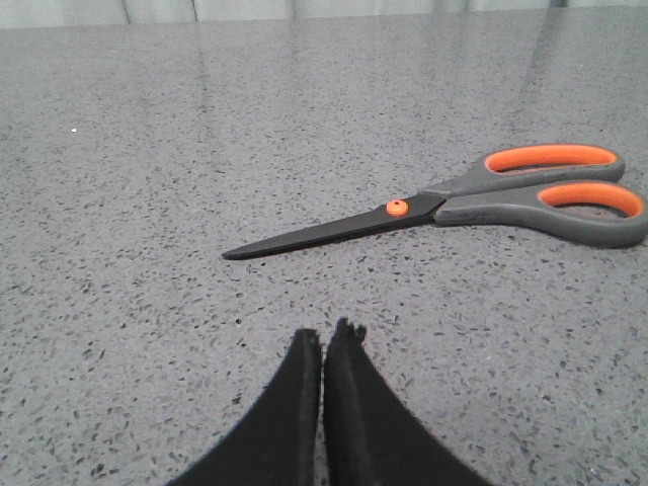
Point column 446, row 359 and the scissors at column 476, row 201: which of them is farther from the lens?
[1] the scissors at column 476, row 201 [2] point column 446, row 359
[1] the scissors at column 476, row 201
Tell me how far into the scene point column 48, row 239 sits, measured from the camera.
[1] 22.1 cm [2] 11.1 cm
[1] 22.1 cm
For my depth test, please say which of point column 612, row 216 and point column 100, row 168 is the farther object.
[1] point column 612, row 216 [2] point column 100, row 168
[2] point column 100, row 168
